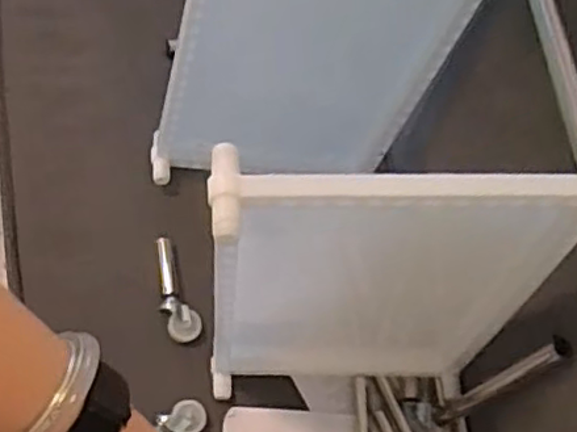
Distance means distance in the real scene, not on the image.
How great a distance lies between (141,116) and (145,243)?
0.180m

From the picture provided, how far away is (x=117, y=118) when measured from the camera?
3.441 feet

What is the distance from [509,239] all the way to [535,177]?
0.130 meters

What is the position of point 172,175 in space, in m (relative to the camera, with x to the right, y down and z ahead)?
(-0.151, -0.053, 1.013)

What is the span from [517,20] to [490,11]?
1.28 inches

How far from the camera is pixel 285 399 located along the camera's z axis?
948mm

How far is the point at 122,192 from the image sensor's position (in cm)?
100.8

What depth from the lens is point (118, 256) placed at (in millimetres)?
990

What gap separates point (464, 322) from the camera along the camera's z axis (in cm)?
91.9

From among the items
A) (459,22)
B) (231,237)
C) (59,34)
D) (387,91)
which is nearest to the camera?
(231,237)

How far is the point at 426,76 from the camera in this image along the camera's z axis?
0.901 meters

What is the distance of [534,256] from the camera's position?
68.5 centimetres

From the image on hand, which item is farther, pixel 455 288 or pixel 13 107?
pixel 13 107

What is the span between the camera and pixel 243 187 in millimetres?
562

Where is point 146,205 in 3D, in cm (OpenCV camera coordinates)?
(-18.4, -1.4, 100.8)

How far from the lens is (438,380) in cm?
97.8

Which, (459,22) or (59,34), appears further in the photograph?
(59,34)

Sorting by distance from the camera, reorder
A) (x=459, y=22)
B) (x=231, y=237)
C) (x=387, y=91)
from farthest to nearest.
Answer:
(x=387, y=91) → (x=459, y=22) → (x=231, y=237)

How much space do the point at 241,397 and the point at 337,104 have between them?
0.372 metres

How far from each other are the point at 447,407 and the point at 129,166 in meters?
0.499

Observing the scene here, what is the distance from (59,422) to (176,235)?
0.679 meters

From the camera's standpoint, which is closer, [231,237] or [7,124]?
[231,237]

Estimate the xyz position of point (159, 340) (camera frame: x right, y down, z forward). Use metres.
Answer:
(-0.159, 0.154, 0.959)
